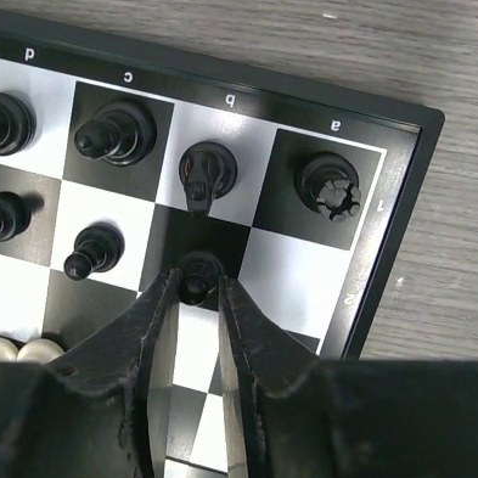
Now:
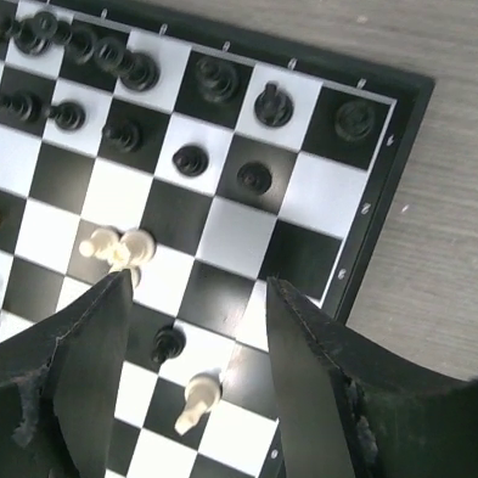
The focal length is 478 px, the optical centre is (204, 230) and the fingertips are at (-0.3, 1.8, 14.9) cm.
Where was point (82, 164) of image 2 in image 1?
out of view
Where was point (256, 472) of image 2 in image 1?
out of view
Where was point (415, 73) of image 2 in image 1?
[415, 104]
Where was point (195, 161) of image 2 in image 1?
[104, 248]
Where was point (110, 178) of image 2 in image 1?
out of view
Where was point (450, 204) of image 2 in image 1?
[460, 273]
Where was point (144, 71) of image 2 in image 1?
[5, 125]
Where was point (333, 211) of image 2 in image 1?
[305, 304]
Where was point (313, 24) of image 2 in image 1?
[258, 27]
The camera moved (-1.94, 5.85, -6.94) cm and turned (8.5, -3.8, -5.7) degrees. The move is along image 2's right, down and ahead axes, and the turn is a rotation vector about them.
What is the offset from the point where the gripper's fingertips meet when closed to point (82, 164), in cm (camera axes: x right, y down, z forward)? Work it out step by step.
Same point in image 1: out of view, so can't triangulate
Depth ≈ 23.9 cm
Right of the camera = (x − centre x) × depth ÷ focal length = (82 − 204) × 23.9 ÷ 478 = -6.1 cm
Down from the camera = (y − centre y) × depth ÷ focal length = (164 − 230) × 23.9 ÷ 478 = -3.3 cm
Offset = (right, down, depth) − fingertips = (-6.1, -3.3, 23.9) − (-0.3, 1.8, 14.9) = (-5.8, -5.1, 9.0) cm
If I closed now, would that point be between the fingertips? no
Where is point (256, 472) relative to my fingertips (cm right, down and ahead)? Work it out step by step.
Same point in image 1: out of view, so can't triangulate
Depth ≈ 23.8 cm
Right of the camera ≈ 2.6 cm
Down from the camera ≈ 12.2 cm
Offset = (right, down, depth) − fingertips = (2.6, 12.2, 23.8) − (-0.3, 1.8, 14.9) = (2.9, 10.4, 8.9) cm
If I closed now, would that point be between the fingertips? no
